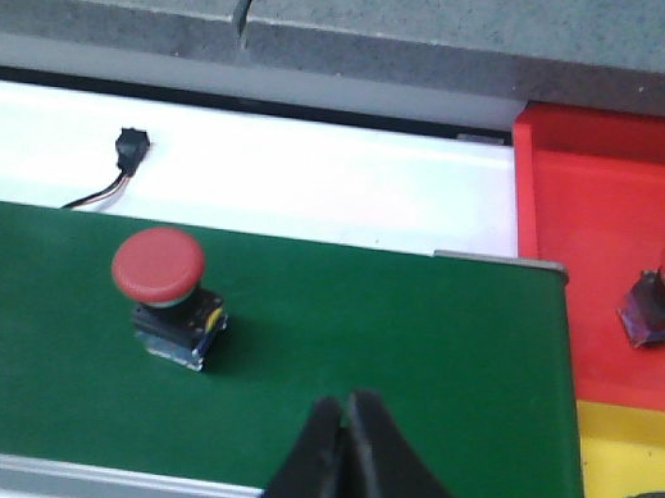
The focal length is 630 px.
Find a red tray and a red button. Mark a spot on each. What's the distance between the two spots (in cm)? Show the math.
Red tray: at (614, 184), depth ≈ 50.2 cm
Red button: at (158, 266), depth ≈ 27.0 cm
Difference in the image plane ≈ 30.1 cm
Depth difference = 50.2 - 27.0 = 23.2 cm
Total distance = sqrt(difference in the image plane^2 + depth difference^2) = sqrt(30.1^2 + 23.2^2) = 38.0 cm
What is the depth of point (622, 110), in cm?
46.8
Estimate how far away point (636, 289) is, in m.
0.409
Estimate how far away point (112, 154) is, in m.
0.497
